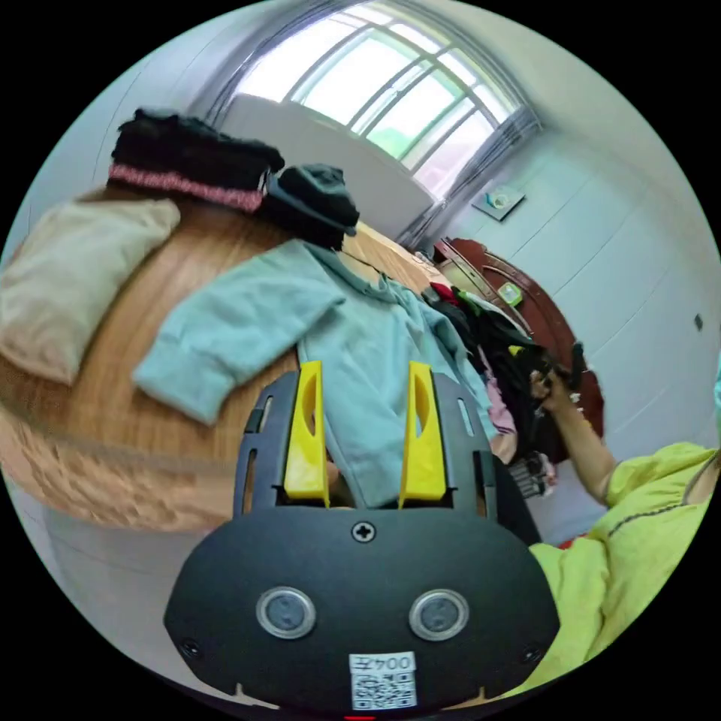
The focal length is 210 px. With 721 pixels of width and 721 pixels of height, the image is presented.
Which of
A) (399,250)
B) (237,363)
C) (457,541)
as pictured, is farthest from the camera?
(399,250)

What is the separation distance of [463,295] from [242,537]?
140.9 centimetres

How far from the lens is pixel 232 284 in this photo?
38.1cm

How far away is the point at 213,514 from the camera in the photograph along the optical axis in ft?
0.678

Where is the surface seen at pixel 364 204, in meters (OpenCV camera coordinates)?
(0.029, -2.183, 2.374)

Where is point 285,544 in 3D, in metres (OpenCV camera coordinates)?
(-0.020, 0.047, 0.042)

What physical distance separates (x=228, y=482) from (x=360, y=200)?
314.0 centimetres

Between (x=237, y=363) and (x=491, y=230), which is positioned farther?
(x=491, y=230)

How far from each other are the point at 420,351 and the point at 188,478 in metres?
0.695

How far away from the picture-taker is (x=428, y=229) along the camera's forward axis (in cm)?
281.7

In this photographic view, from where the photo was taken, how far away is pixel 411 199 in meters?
2.438

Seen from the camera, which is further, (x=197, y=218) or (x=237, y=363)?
(x=197, y=218)

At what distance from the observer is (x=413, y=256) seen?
2.154 m

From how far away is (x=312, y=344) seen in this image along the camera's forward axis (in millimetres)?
425

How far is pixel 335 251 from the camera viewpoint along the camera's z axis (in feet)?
2.719

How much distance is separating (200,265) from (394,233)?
3.180 m

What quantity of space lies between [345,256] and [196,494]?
0.974 m

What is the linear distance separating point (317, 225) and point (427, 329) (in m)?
0.608

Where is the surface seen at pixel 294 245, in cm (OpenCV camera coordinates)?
(-22.0, -39.3, 60.2)

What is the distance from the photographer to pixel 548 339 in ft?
4.955

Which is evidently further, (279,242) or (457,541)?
(279,242)

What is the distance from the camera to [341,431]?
0.312 metres

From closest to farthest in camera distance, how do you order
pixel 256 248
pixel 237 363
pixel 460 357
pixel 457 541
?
pixel 457 541 → pixel 237 363 → pixel 256 248 → pixel 460 357
